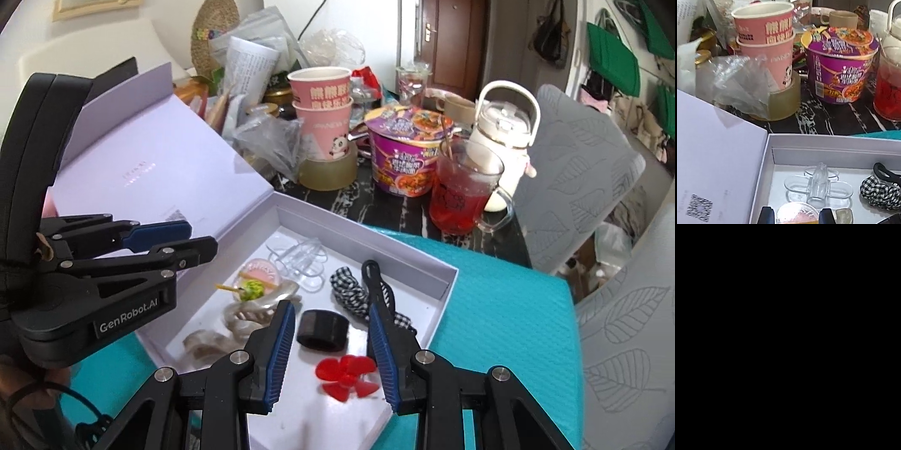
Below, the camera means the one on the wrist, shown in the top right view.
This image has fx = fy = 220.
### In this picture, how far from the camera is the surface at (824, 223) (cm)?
9.5 cm.

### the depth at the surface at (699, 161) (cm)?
17.8 cm.

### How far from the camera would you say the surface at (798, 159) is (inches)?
10.4 in.

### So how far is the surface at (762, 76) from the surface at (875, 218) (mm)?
223 mm.

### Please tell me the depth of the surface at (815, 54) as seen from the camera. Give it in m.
0.337 m.

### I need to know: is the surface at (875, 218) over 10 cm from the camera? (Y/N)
Y.

